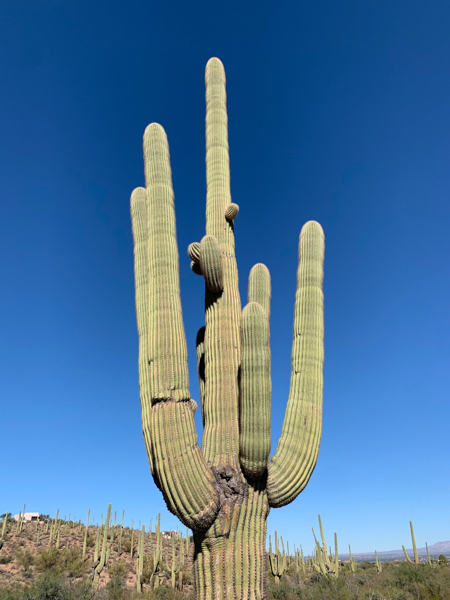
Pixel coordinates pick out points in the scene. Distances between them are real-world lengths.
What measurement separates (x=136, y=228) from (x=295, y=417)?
3850 millimetres

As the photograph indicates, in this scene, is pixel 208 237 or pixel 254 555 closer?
pixel 254 555

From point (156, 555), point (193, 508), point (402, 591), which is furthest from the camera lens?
point (156, 555)

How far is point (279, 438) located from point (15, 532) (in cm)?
2440

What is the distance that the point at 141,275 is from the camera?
20.9 feet

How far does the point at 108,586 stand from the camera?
1467cm

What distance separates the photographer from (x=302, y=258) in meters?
6.78

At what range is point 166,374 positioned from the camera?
198 inches

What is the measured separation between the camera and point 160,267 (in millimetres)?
5551

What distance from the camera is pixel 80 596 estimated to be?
39.4 feet

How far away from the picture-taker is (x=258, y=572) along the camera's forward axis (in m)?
4.96

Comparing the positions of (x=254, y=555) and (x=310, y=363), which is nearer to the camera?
(x=254, y=555)

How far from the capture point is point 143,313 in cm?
592

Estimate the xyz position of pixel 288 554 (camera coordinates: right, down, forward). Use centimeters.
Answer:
(445, 1785, 2995)

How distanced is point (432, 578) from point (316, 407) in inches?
553

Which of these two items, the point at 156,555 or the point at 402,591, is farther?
the point at 156,555

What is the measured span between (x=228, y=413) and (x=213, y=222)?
3.05m

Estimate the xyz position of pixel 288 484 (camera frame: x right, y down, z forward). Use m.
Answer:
(0.80, 2.33, 5.38)

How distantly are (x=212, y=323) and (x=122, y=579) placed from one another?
52.9 ft

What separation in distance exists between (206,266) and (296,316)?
1581 mm

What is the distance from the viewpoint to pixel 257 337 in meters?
5.18

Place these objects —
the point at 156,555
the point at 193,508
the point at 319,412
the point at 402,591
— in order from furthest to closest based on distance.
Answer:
the point at 156,555 → the point at 402,591 → the point at 319,412 → the point at 193,508

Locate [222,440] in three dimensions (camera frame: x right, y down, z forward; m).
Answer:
(-0.03, 1.76, 5.34)
